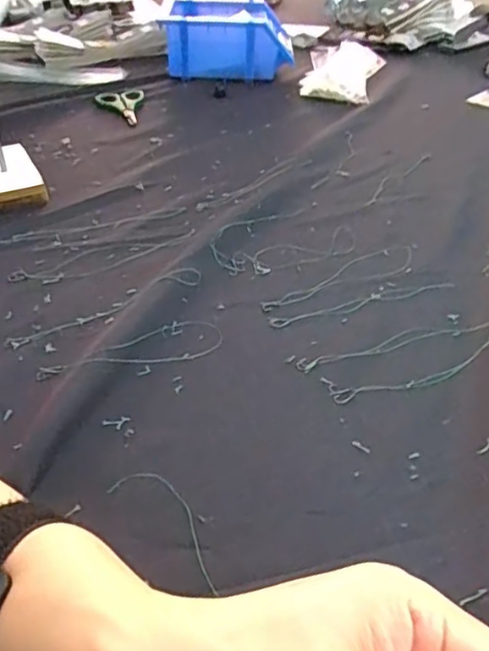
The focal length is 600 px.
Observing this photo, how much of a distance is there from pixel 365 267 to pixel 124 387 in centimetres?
23.4

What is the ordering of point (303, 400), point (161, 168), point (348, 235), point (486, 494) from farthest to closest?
point (161, 168) → point (348, 235) → point (303, 400) → point (486, 494)

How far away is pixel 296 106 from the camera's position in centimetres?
78.5

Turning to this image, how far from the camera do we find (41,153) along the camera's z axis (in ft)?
2.17

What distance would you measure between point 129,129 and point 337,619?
644 millimetres

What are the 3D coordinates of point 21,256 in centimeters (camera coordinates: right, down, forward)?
(-18.6, -5.8, 50.3)

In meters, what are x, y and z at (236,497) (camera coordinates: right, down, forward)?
(-0.005, 0.096, 0.334)

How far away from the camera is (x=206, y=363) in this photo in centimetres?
41.8

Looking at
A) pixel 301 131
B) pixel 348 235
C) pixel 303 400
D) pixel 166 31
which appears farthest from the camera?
pixel 166 31

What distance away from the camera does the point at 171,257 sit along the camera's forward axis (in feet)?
1.65

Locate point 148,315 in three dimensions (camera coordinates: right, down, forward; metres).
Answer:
(-0.069, -0.007, 0.433)

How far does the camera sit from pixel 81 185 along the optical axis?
0.60 metres

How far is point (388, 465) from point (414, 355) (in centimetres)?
10.4

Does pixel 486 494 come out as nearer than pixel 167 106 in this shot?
Yes

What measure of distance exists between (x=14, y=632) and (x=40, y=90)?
2.488ft

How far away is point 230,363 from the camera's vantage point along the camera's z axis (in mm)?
417

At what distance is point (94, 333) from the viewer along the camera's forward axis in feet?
1.42

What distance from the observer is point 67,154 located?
0.67m

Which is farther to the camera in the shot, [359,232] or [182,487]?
[359,232]

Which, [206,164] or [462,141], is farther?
[462,141]

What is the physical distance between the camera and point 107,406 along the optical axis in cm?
37.4

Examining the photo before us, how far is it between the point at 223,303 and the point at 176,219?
12.9 centimetres

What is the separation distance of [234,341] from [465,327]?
0.568ft
